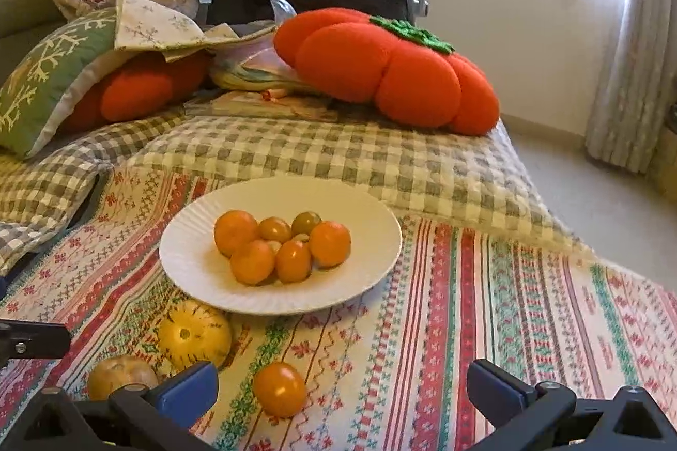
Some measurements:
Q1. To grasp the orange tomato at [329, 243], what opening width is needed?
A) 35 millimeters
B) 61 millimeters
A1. A

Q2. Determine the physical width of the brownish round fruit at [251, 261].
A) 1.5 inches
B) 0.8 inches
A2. A

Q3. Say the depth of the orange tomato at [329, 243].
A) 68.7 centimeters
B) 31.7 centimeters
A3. B

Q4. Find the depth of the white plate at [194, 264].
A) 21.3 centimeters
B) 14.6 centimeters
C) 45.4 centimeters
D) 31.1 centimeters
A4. D

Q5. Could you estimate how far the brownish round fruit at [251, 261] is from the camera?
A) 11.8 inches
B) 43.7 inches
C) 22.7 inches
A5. A

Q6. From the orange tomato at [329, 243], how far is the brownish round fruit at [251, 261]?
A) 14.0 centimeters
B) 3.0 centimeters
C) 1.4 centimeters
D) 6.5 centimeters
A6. D

